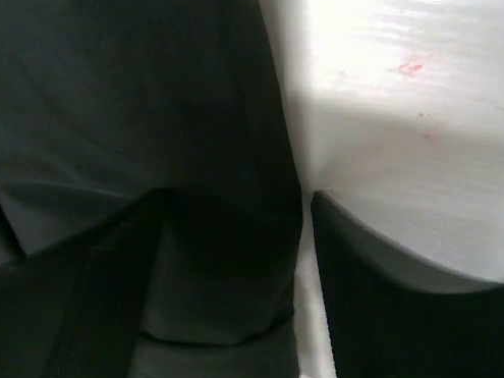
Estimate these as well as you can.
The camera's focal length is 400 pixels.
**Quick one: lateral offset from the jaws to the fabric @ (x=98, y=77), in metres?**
left by 0.042 m

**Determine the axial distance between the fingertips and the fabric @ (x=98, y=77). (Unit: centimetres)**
about 1.4 cm

